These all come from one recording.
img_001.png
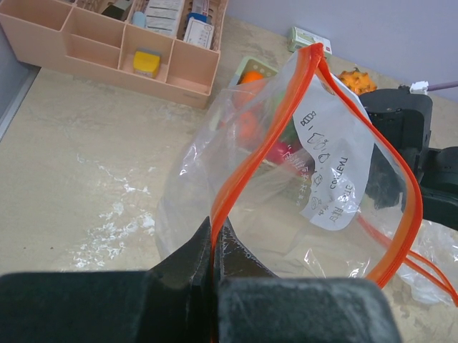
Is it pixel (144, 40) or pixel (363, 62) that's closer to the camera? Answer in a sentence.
Looking at pixel (144, 40) and pixel (363, 62), the camera sits closer to pixel (144, 40).

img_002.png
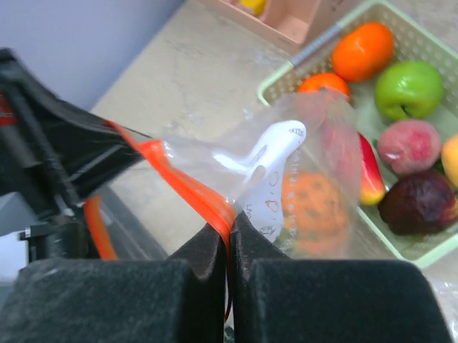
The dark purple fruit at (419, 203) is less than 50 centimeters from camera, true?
yes

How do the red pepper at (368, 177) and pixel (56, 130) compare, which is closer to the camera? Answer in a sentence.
Checking the red pepper at (368, 177) against pixel (56, 130), the one with less depth is pixel (56, 130).

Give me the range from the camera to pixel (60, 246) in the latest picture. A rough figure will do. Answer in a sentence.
The estimated depth of pixel (60, 246) in the latest picture from the camera is 37 centimeters.

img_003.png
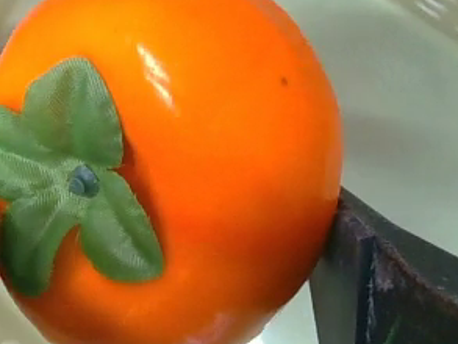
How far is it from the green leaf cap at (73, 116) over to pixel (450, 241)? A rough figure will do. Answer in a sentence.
The Euclidean distance from the green leaf cap at (73, 116) to pixel (450, 241) measures 15 centimeters.

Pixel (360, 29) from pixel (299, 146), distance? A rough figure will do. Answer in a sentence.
The actual distance between pixel (360, 29) and pixel (299, 146) is close to 12 centimeters.

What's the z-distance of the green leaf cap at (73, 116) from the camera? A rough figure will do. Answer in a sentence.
The estimated depth of the green leaf cap at (73, 116) from the camera is 10 centimeters.

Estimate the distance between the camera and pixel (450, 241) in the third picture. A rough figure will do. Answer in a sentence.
Relative to the camera, pixel (450, 241) in the third picture sits at a depth of 22 centimeters.

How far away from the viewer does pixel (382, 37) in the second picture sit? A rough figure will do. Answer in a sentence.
In camera coordinates, pixel (382, 37) in the second picture has a depth of 38 centimeters.

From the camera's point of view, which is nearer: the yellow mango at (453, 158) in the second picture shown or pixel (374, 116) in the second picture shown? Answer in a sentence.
Of the yellow mango at (453, 158) in the second picture shown and pixel (374, 116) in the second picture shown, the camera is closer to the yellow mango at (453, 158) in the second picture shown.

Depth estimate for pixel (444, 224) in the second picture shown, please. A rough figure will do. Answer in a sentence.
Pixel (444, 224) in the second picture shown has a depth from the camera of 32 centimeters.

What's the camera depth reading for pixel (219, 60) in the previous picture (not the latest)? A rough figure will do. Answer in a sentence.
Seen from the camera, pixel (219, 60) in the previous picture (not the latest) lies at a depth of 54 centimeters.

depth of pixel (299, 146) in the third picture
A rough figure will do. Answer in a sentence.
The depth of pixel (299, 146) in the third picture is 11 centimeters.

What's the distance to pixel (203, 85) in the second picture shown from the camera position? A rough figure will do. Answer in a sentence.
The scene depth at pixel (203, 85) in the second picture shown is 54 centimeters.

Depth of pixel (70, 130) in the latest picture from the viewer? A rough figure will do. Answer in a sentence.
The distance between the camera and pixel (70, 130) in the latest picture comes out to 11 centimeters.

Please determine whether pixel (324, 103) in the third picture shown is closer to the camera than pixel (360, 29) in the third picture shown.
yes

